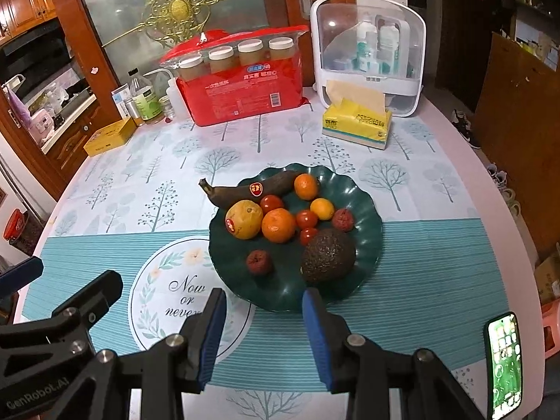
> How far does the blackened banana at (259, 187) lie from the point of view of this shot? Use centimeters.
35.4 centimeters
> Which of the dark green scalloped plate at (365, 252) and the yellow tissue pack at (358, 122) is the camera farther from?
the yellow tissue pack
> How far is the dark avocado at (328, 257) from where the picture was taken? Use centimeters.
25.4 centimeters
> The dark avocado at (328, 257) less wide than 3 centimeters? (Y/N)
N
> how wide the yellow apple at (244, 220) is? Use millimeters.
48 millimeters
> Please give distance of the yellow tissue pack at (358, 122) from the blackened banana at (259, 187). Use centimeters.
23.9 centimeters
